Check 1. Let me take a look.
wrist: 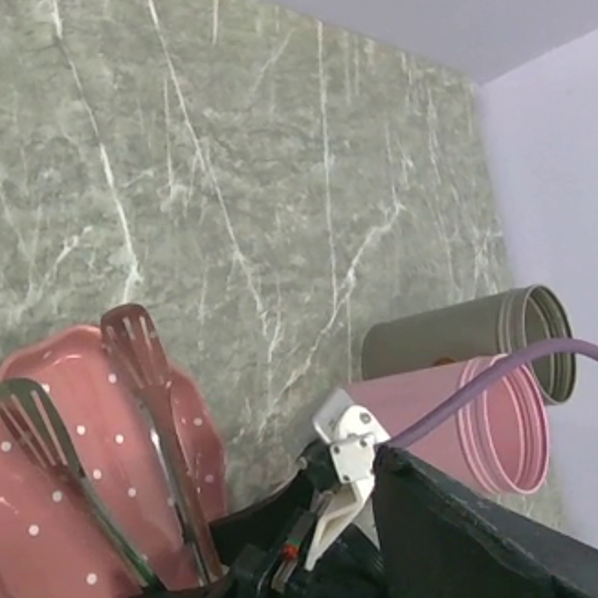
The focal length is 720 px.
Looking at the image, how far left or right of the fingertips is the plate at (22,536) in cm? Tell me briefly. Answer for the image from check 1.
Approximately 9 centimeters left.
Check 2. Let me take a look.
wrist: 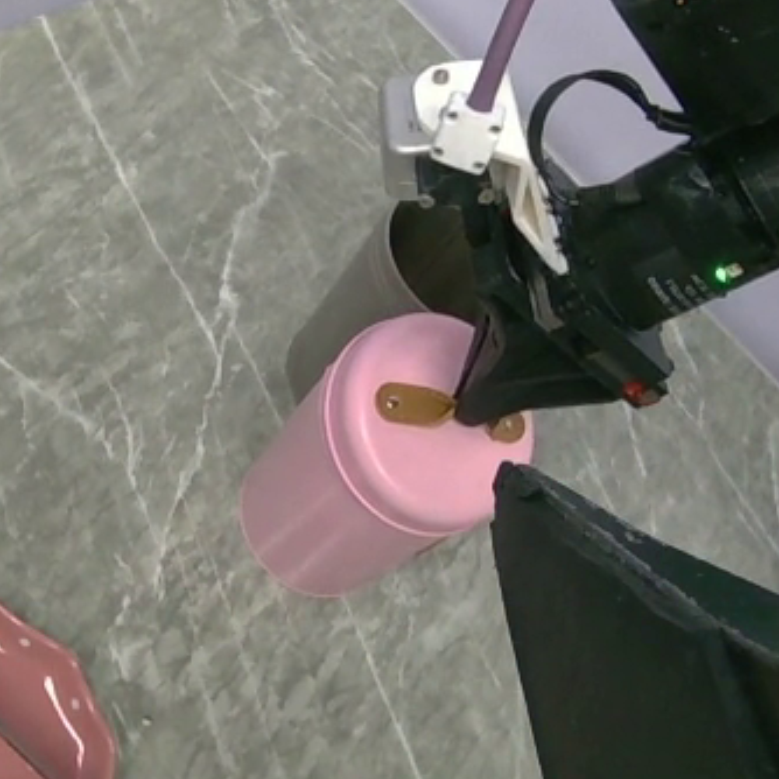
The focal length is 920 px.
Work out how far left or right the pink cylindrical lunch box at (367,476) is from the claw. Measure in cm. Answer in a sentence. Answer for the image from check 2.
It's 5 centimeters right.
